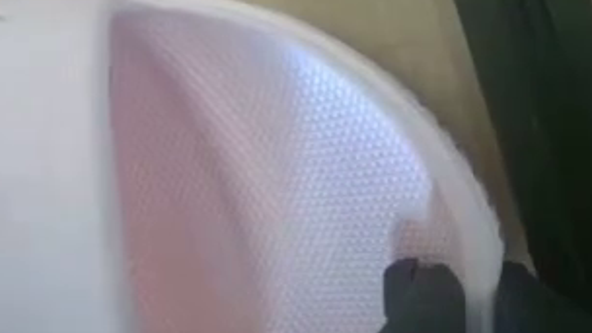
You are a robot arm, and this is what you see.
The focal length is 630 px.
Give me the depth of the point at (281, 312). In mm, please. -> ~126mm
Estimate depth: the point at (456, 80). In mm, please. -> ~119mm
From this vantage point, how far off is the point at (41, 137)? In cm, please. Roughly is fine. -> ~9cm
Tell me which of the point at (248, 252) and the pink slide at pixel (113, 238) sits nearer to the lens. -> the pink slide at pixel (113, 238)
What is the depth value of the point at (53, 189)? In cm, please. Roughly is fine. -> ~9cm
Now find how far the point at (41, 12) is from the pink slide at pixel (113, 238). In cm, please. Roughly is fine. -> ~4cm
